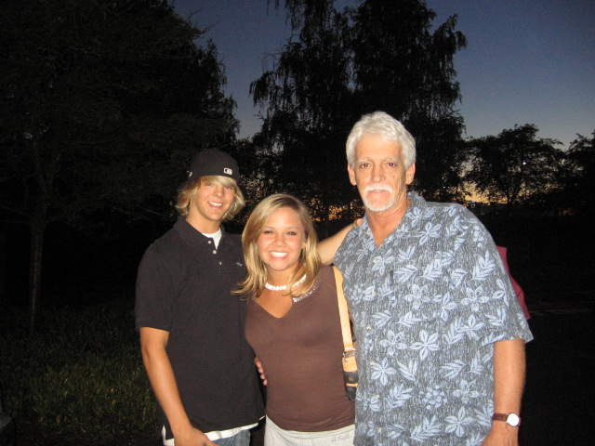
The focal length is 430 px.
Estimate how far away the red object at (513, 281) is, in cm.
200.2
